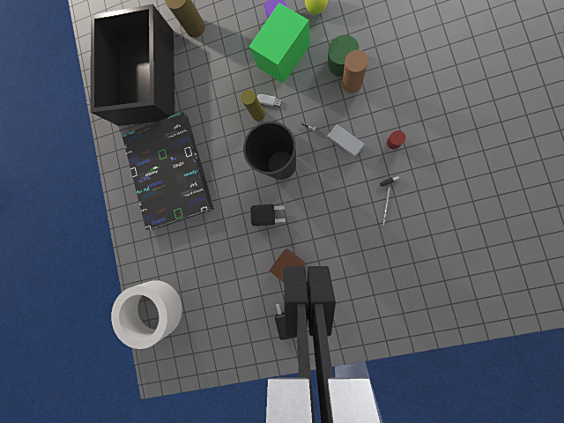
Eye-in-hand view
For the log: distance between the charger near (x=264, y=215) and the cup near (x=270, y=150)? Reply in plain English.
The Euclidean distance from the charger near (x=264, y=215) to the cup near (x=270, y=150) measures 11.3 cm.
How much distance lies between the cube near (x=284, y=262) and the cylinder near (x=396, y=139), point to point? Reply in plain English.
A string stretched from the cube near (x=284, y=262) to the cylinder near (x=396, y=139) would measure 26.7 cm.
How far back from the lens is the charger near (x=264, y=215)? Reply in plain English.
The photo places the charger near (x=264, y=215) at a depth of 46.7 cm.
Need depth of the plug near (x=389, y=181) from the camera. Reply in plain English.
The estimated depth of the plug near (x=389, y=181) from the camera is 45.0 cm.
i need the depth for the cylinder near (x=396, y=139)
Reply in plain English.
Measured from the camera, the cylinder near (x=396, y=139) is 43.7 cm away.
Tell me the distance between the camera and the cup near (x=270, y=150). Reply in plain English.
From the viewpoint of this photo, the cup near (x=270, y=150) is 46.9 cm away.
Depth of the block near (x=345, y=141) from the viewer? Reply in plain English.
The scene depth at the block near (x=345, y=141) is 45.9 cm.
